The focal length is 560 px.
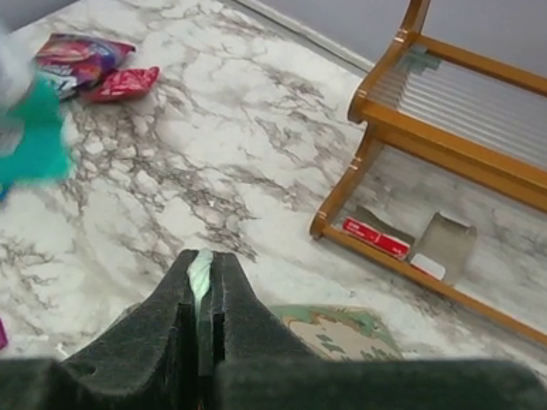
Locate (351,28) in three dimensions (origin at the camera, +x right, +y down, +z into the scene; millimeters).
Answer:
(110, -252, 799)

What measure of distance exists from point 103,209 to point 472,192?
0.42m

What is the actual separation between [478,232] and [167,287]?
0.56 meters

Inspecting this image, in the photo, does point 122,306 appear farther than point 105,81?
No

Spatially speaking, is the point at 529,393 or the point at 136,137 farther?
the point at 136,137

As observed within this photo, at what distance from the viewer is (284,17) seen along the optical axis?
86.3cm

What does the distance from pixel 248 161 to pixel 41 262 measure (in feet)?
0.85

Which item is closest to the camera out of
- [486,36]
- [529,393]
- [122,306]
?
[529,393]

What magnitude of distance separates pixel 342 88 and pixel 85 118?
13.65 inches

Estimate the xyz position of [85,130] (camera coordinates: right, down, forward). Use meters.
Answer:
(-0.239, -0.094, 0.688)

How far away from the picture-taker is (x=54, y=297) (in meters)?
0.54

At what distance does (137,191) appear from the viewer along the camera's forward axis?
631mm

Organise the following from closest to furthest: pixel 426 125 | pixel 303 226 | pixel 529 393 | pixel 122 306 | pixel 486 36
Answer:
pixel 529 393, pixel 426 125, pixel 122 306, pixel 303 226, pixel 486 36

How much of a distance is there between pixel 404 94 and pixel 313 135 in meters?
0.19

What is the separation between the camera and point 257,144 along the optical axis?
2.259 ft

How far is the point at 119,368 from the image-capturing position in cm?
7.2

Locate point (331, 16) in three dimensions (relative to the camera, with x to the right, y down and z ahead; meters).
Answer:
(0.083, -0.274, 0.810)

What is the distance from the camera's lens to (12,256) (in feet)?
1.86

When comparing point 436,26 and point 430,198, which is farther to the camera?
point 436,26

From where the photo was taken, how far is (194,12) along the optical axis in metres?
0.86

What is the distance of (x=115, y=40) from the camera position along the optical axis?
81.0 centimetres

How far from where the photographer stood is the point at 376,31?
0.77 meters

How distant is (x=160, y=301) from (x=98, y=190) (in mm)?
557
